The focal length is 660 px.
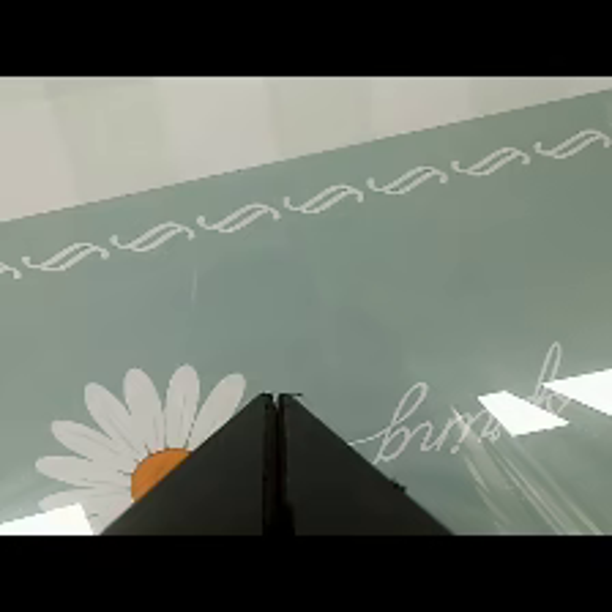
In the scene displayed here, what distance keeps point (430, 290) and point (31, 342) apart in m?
0.172

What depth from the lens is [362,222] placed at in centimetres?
27.7

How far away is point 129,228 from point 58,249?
0.097ft

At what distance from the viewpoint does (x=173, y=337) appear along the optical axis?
0.923 feet

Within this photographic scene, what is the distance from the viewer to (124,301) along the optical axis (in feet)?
0.897

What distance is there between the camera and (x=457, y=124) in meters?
0.269

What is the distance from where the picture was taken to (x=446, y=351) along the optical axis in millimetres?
301

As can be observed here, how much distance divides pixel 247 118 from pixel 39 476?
0.594ft

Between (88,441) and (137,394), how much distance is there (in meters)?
0.031

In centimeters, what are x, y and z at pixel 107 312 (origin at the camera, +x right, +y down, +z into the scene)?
(-7.4, -0.2, 27.4)

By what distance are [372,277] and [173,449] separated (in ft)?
0.389

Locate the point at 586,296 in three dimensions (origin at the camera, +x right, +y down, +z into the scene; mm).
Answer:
(138, -9, 302)

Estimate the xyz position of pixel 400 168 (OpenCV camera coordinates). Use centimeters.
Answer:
(4.8, -6.2, 27.1)

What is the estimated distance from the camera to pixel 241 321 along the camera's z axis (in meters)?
0.283

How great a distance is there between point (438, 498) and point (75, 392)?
18.2cm

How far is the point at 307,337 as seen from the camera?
29.0cm

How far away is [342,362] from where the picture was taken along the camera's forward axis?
296 mm

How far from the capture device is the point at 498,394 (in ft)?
1.025
